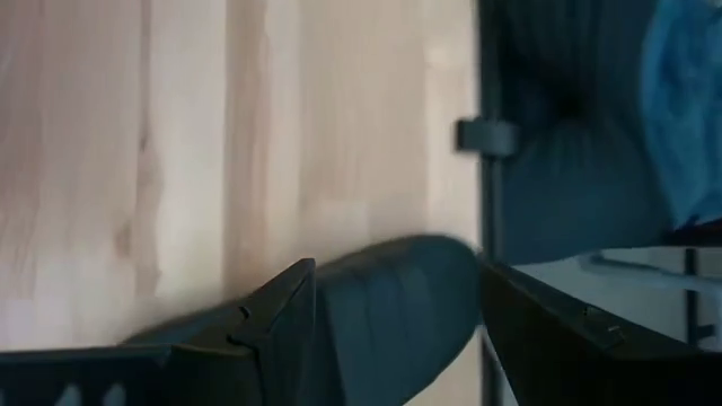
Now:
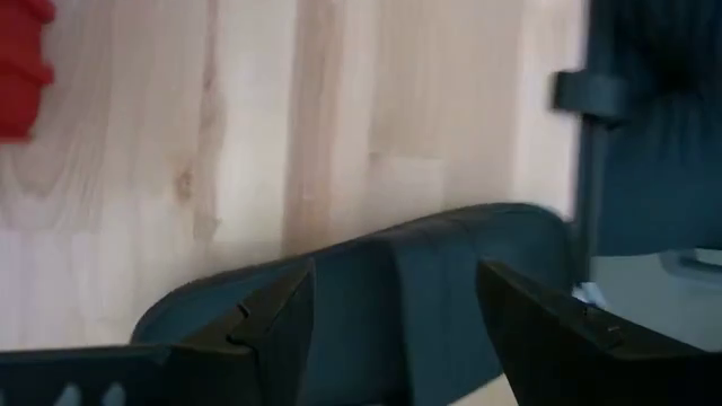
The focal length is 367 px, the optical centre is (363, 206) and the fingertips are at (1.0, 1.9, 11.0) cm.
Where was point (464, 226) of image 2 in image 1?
[387, 259]
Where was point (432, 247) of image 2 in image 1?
[358, 282]
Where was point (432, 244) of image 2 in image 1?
[359, 277]
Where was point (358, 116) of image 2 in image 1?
[287, 168]
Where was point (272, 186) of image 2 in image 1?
[211, 236]
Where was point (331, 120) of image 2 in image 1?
[263, 172]
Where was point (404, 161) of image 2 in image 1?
[331, 205]
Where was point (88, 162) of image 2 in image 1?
[20, 229]
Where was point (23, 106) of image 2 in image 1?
out of view
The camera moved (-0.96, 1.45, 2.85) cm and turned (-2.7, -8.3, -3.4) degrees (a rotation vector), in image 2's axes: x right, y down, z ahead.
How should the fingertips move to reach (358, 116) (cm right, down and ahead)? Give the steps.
In image 1: (287, 168)
Lens distortion: small
Without the rotation = (287, 168) rotated by (2.7, 8.3, 3.4) degrees = (344, 148)
Disparity in y = 148 - 116 = 32 px
Pixels from centre = 148 - 206 = -58 px
Depth = (focal length · move down - pixels from centre · move ahead) / disparity = (367 · 1.45 - (-58) · 2.85) / 32 = (532.15 - (-165.3)) / 32 = 697.45 / 32 = 21.8 cm
Right of the camera = (x - centre x) · depth / focal length = (358 - 363) · 21.8 / 367 = -0.3 cm
Down from the camera = (y - centre y) · depth / focal length = (116 - 206) · 21.8 / 367 = -5.3 cm
Offset = (right, down, depth) - fingertips = (-0.3, -5.3, 21.8) - (1.0, 1.9, 11.0) = (-1.3, -7.2, 10.8) cm
Would closing now pinch that exact spot? no
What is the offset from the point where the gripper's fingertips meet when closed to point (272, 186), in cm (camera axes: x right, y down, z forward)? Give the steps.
In image 1: (211, 236)
Lens distortion: small
Without the rotation = (211, 236) rotated by (2.7, 8.3, 3.4) degrees = (269, 211)
Disparity in y = 211 - 186 = 25 px
Pixels from centre = 211 - 206 = 5 px
Depth = (focal length · move down - pixels from centre · move ahead) / disparity = (367 · 1.45 - 5 · 2.85) / 25 = (532.15 - 14.25) / 25 = 517.9 / 25 = 20.7 cm
Right of the camera = (x - centre x) · depth / focal length = (272 - 363) · 20.7 / 367 = -5.1 cm
Down from the camera = (y - centre y) · depth / focal length = (186 - 206) · 20.7 / 367 = -1.1 cm
Offset = (right, down, depth) - fingertips = (-5.1, -1.1, 20.7) - (1.0, 1.9, 11.0) = (-6.1, -3.0, 9.7) cm
Would closing now pinch that exact spot? no
